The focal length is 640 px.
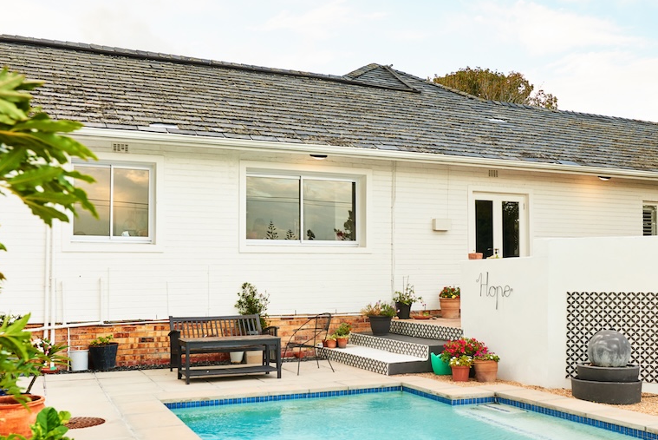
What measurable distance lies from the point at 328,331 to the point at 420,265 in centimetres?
216

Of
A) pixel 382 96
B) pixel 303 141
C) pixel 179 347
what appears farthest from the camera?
pixel 382 96

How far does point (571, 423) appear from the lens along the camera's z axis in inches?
250

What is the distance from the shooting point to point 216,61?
13494mm

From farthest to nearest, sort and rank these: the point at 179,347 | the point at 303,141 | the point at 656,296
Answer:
the point at 303,141, the point at 179,347, the point at 656,296

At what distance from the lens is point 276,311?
10.5 metres

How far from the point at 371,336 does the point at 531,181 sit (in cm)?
474

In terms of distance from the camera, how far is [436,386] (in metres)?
7.95

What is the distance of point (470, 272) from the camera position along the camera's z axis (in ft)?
30.1

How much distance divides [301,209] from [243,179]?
1.16 m

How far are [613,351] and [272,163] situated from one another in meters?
6.13

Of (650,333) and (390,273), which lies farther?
(390,273)

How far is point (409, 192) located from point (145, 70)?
540cm

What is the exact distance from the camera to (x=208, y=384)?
841 cm

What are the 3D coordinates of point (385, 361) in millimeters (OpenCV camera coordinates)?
(817, 2038, 9069)

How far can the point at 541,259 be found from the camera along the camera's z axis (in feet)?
26.0

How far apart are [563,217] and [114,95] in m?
8.69

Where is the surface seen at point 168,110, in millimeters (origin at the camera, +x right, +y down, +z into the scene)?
(-2593, -1763, 10662)

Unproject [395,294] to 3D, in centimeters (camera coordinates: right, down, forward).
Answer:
(120, 133, 1129)

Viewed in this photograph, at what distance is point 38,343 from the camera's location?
682cm

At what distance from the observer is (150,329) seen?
981 centimetres

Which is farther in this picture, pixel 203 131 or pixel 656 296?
pixel 203 131

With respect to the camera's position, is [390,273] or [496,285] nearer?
[496,285]
